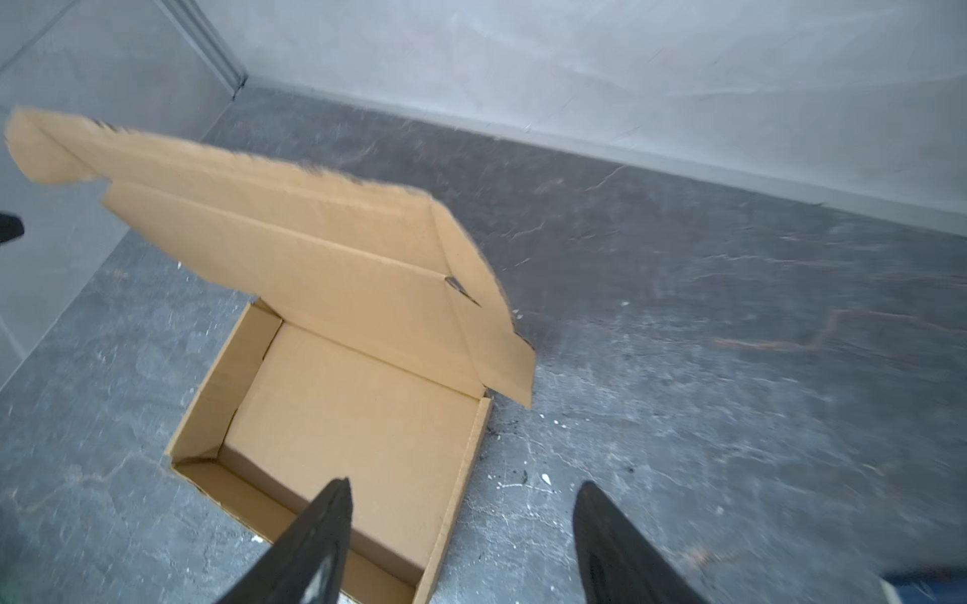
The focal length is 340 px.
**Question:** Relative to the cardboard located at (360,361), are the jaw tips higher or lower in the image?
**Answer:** lower

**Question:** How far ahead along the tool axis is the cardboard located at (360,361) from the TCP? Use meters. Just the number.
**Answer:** 0.250

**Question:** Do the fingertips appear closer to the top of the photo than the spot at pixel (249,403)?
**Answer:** no

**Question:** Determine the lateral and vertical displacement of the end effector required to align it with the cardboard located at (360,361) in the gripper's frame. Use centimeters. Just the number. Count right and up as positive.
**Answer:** [-10.9, -13.8]

